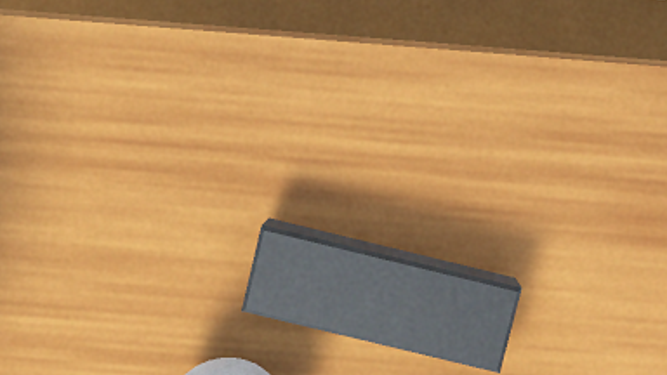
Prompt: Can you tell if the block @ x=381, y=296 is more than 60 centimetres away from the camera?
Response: No

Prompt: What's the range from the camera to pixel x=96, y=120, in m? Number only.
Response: 0.29

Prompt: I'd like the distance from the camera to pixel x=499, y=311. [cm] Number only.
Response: 27

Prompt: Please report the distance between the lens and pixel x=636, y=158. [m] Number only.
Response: 0.28

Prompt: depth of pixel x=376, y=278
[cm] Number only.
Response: 27

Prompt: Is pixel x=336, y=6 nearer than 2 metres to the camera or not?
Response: Yes

